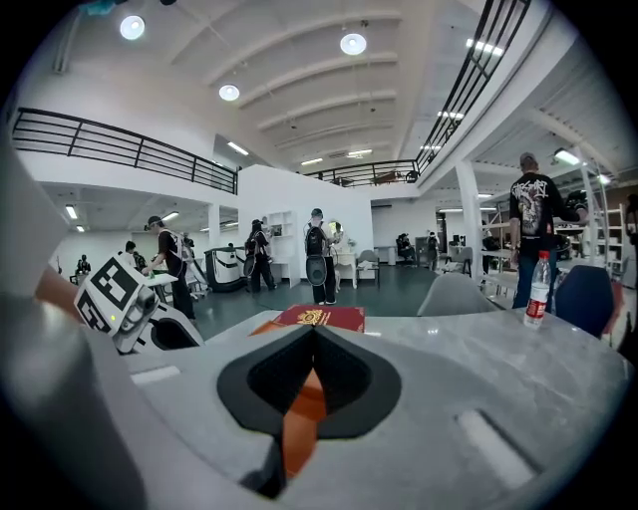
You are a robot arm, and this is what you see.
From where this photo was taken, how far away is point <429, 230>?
4.843 metres.

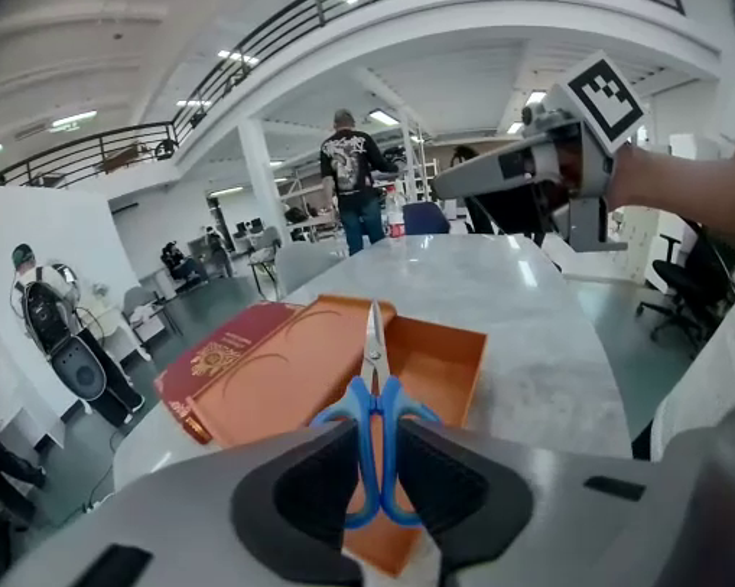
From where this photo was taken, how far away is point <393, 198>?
0.764 metres.

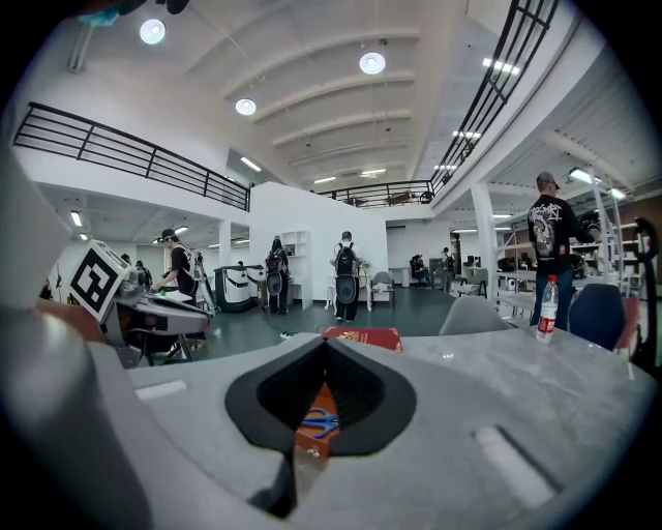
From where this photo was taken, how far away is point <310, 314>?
3.063 metres.

